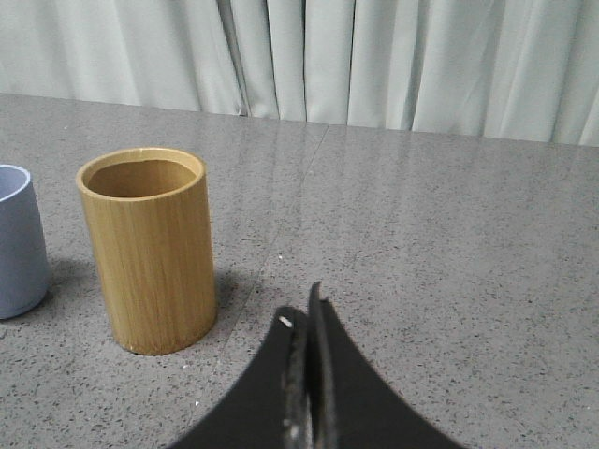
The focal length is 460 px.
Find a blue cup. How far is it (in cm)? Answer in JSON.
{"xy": [23, 261], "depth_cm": 35.7}
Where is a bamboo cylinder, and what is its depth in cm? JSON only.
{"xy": [142, 266], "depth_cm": 29.9}
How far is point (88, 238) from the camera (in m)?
0.47
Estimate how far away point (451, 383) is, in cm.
32.0
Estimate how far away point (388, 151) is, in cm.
68.8
